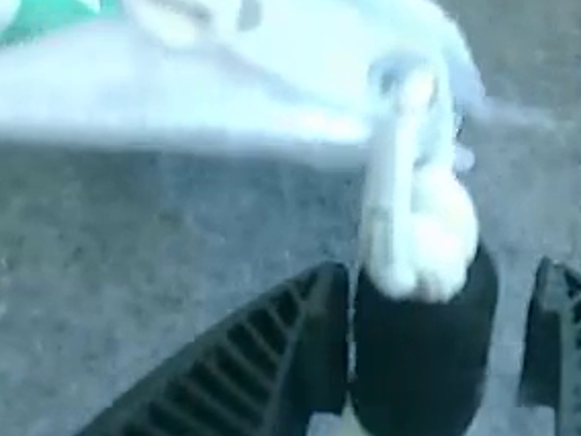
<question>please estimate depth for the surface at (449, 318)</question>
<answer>11.0 cm</answer>
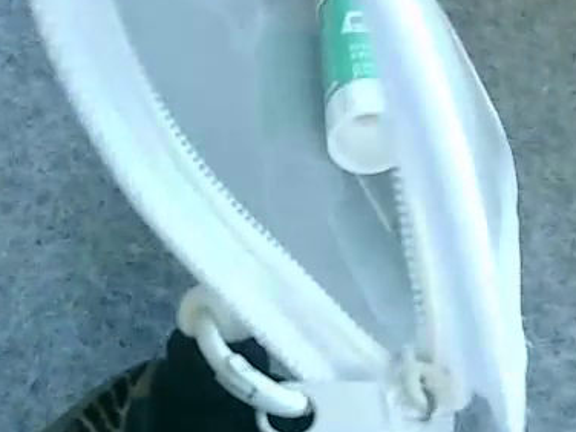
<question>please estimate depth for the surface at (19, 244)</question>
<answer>21.7 cm</answer>
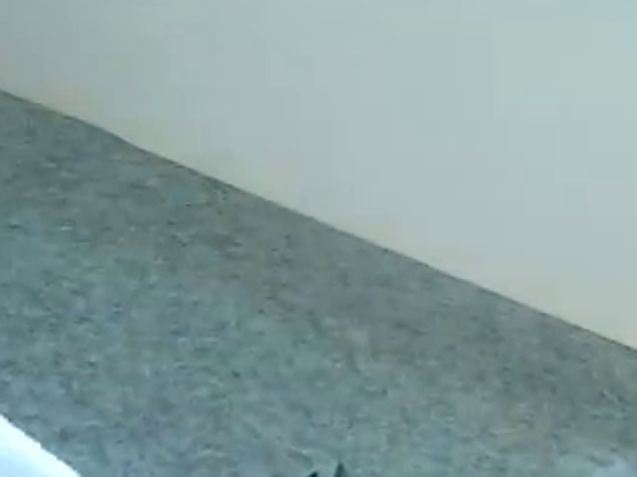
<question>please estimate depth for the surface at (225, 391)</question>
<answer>38.9 cm</answer>
